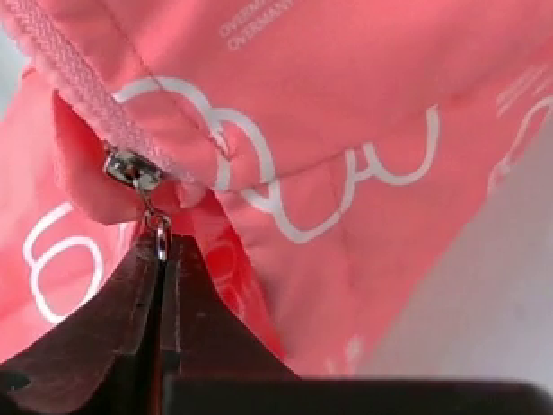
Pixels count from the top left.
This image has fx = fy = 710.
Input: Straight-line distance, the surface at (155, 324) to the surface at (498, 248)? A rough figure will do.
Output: Roughly 6 inches.
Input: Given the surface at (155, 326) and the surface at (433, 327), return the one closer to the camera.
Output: The surface at (155, 326).
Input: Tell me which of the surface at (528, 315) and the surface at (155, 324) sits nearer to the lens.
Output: The surface at (155, 324).
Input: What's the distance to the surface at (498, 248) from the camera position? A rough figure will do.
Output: Roughly 9 inches.
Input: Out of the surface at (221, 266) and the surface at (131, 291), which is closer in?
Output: The surface at (131, 291).
